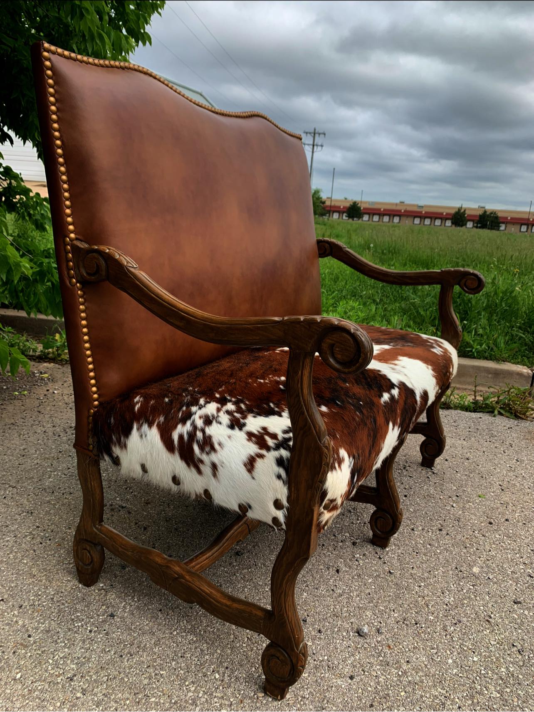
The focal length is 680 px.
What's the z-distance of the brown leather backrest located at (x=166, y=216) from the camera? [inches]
65.1
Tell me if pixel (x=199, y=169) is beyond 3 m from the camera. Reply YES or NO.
NO
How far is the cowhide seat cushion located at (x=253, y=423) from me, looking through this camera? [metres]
1.392
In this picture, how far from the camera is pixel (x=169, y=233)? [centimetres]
165.9
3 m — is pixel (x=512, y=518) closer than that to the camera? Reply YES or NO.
YES
